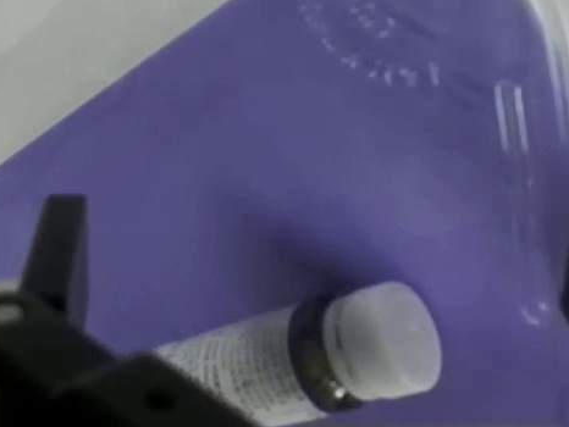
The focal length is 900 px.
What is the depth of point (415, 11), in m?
0.176
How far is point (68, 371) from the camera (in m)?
0.102
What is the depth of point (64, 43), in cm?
23.3
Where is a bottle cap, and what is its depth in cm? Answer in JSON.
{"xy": [380, 328], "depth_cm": 17.5}
